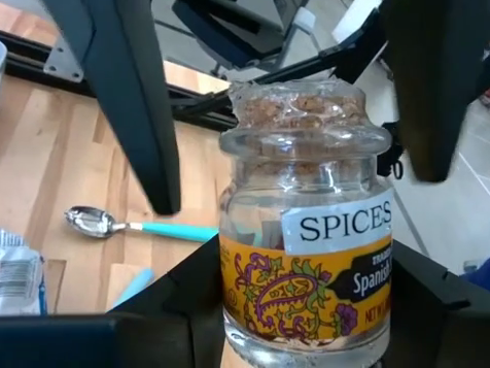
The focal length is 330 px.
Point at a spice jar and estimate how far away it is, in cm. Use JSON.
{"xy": [306, 199], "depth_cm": 6.2}
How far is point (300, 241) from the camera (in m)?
0.06
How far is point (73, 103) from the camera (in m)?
0.49
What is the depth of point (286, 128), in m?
0.07
